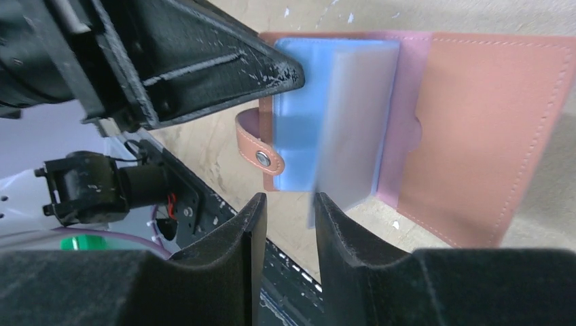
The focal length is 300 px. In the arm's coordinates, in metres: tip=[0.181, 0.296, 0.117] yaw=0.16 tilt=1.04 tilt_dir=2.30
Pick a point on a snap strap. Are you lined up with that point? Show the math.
Snap strap: pixel (253, 144)
Spot straight below the gripper: (342, 187)
Error right in the image ≈ -0.024 m
Error up in the image ≈ 0.027 m
Image right, in the arm's axes = (cos(yaw), sin(yaw)) = (cos(0.16), sin(0.16)) = (0.987, 0.159)
Image up, in the arm's axes = (-sin(yaw), cos(yaw)) = (-0.159, 0.987)
Move = error right · image right + error up · image up = -0.024 · (0.987, 0.159) + 0.027 · (-0.159, 0.987) = (-0.028, 0.023) m
Target = tip + move = (0.181, 0.296) + (-0.028, 0.023) = (0.153, 0.319) m
Length of the move = √((-0.028)² + 0.023²) = 0.036 m
Lined up (within 0.02 m)? 0.036 ≥ 0.02, so no
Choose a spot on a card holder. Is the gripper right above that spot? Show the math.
Card holder: pixel (489, 122)
Spot straight below the gripper: (342, 187)
Error right in the image ≈ 0.077 m
Error up in the image ≈ 0.037 m
Image right, in the arm's axes = (cos(yaw), sin(yaw)) = (cos(0.16), sin(0.16)) = (0.987, 0.159)
Image up, in the arm's axes = (-sin(yaw), cos(yaw)) = (-0.159, 0.987)
Move = error right · image right + error up · image up = 0.077 · (0.987, 0.159) + 0.037 · (-0.159, 0.987) = (0.070, 0.049) m
Target = tip + move = (0.181, 0.296) + (0.070, 0.049) = (0.251, 0.345) m
Length of the move = √(0.070² + 0.049²) = 0.085 m
Lined up (within 0.02 m)? 0.085 ≥ 0.02, so no
